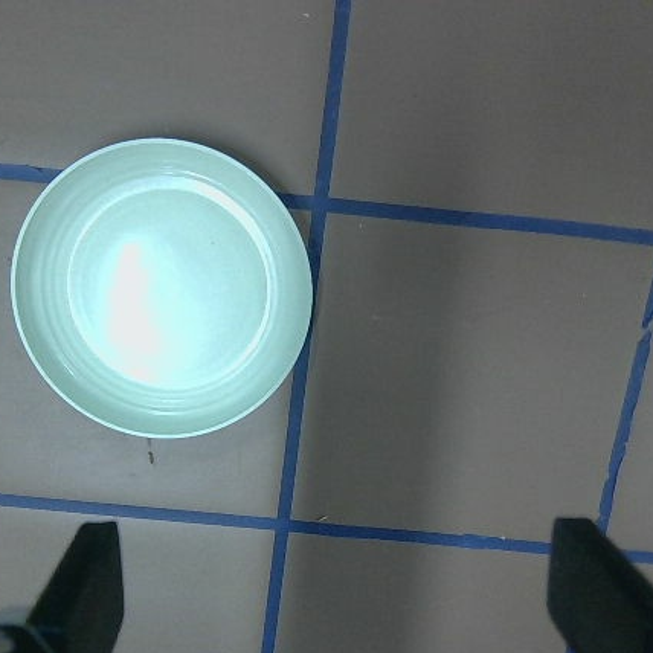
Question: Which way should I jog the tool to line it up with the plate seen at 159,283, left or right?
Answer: left

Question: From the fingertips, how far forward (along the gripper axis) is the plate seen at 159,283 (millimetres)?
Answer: 329 mm

